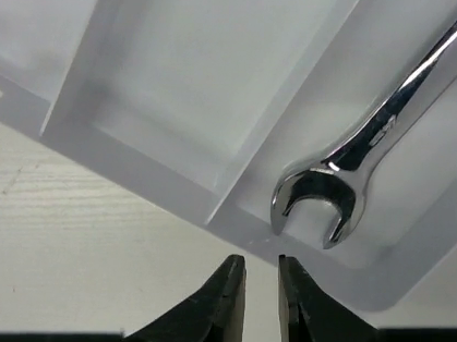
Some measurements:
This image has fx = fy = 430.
**whats the distance to the tray at column 133, row 151 from the gripper fingers
A) 57mm
B) 99mm
C) 297mm
D) 171mm**
B)

**How far in the gripper's pointing direction does the silver open-end wrench at column 396, row 119 lie beyond the fingertips?
A) 79mm
B) 171mm
C) 369mm
D) 796mm**
A)

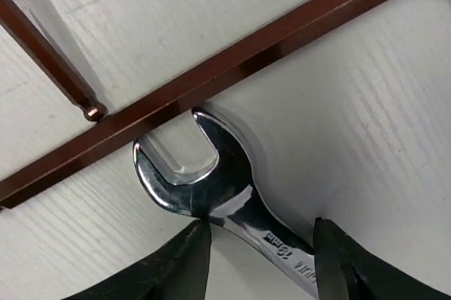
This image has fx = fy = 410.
**whats the distance to the silver wrench at column 203, row 187 from the gripper fingers
A) 44mm
B) 17mm
C) 71mm
D) 27mm**
D)

**How far in the gripper's pointing direction does the hex key at column 243, row 62 lie beyond the fingertips?**
15mm

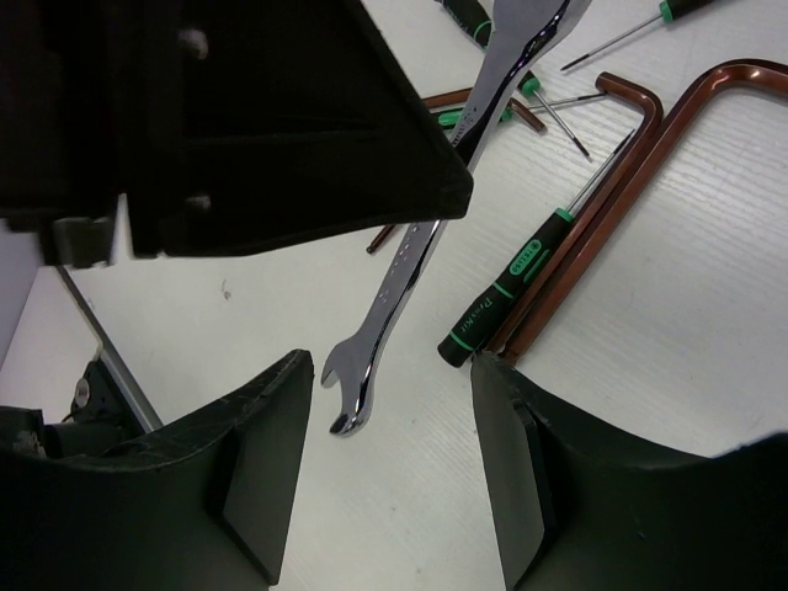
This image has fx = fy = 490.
**whats the distance to the screwdriver at column 505, row 289 from the gripper fingers
A) 118mm
B) 248mm
C) 56mm
D) 26mm**
A)

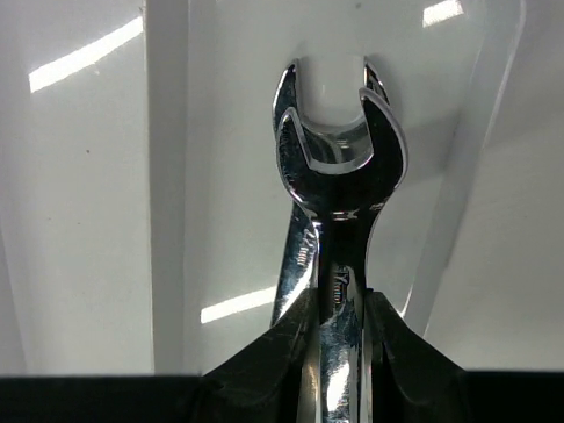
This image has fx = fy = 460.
**whats the distance to the translucent white plastic tray at column 230, row 169 from the gripper fingers
A) 45mm
B) 68mm**
B)

